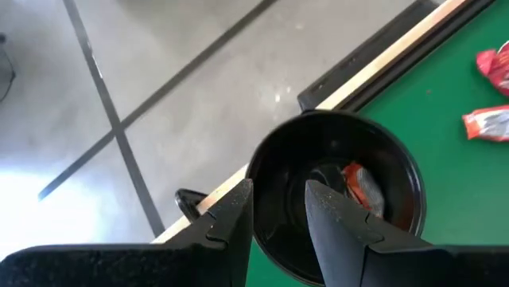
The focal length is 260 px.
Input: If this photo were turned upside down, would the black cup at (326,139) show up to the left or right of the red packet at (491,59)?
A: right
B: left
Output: A: right
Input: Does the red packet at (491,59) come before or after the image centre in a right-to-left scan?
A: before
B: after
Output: A: before
